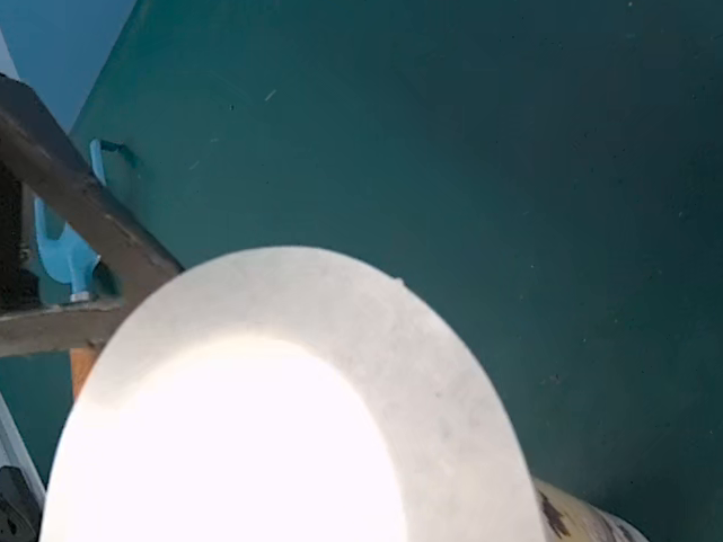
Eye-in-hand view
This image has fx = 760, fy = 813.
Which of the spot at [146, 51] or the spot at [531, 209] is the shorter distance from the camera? The spot at [531, 209]
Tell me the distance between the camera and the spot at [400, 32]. Approximately 41.1 cm
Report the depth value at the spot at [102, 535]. Approximately 14.6 cm
